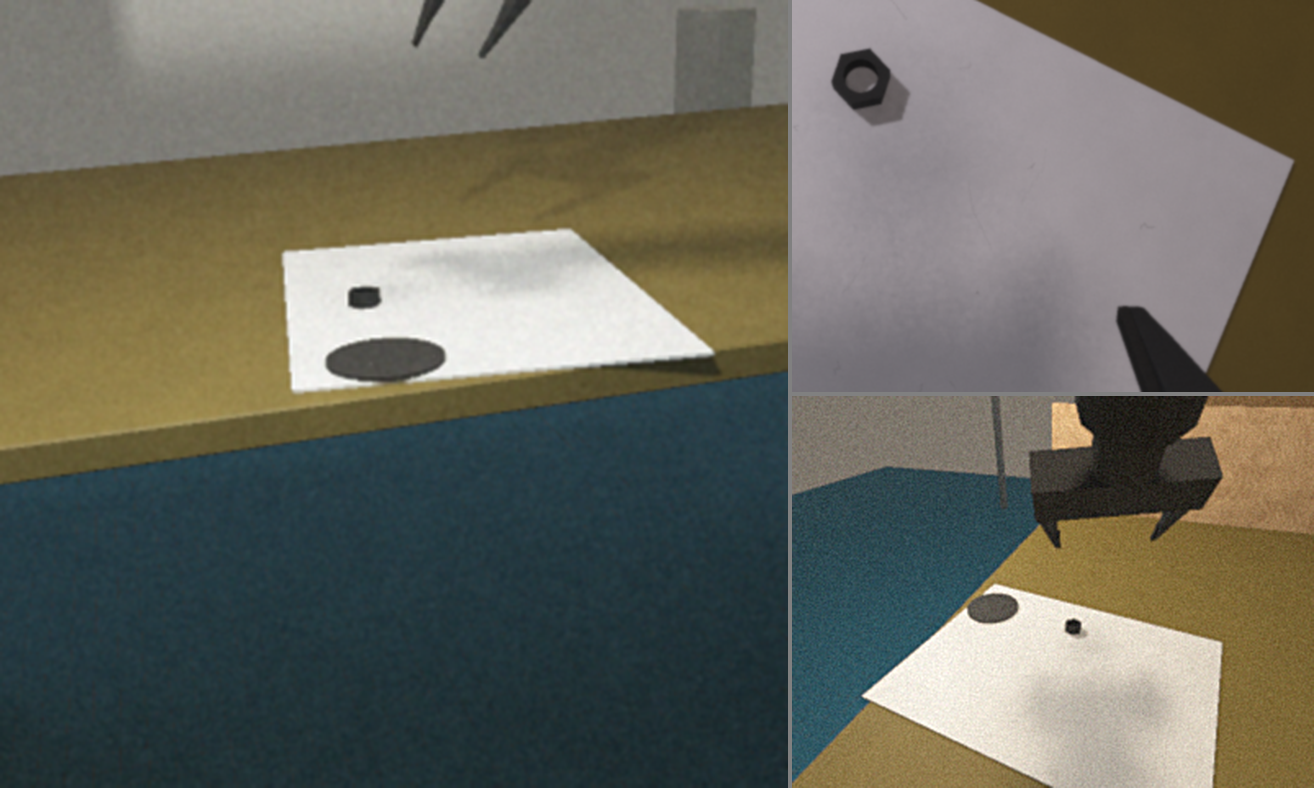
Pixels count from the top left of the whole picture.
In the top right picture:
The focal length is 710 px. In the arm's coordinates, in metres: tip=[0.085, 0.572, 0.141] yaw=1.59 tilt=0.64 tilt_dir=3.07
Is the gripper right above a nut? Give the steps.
Nut: pixel (856, 63)
Where the gripper would land if it went straight down: (898, 300)
Error right in the picture ~ -0.020 m
Error up in the picture ~ 0.117 m
Picture right, in the arm's axes = (cos(yaw), sin(yaw)) = (cos(1.59), sin(1.59)) = (-0.019, 1.000)
Picture up, in the arm's axes = (-sin(yaw), cos(yaw)) = (-1.000, -0.019)
Move = error right * picture right + error up * picture up = -0.020 * (-0.019, 1.000) + 0.117 * (-1.000, -0.019) = (-0.117, -0.022) m
Goal = tip + move = (0.085, 0.572) + (-0.117, -0.022) = (-0.032, 0.550) m
Length of the move = sqrt((-0.117)**2 + (-0.022)**2) = 0.119 m
Lined up (within 0.02 m)? 0.119 >= 0.02, so no
